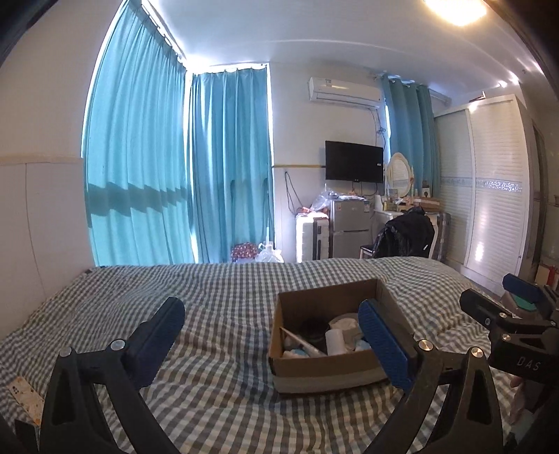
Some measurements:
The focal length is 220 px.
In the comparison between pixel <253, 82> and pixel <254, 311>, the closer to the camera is pixel <254, 311>.
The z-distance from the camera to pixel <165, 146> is 154 cm.
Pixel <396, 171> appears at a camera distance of 211 cm.
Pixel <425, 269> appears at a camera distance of 58 cm.
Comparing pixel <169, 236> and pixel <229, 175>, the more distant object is pixel <229, 175>.
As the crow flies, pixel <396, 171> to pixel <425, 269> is 202 cm.
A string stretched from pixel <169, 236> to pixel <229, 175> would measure 100 cm.
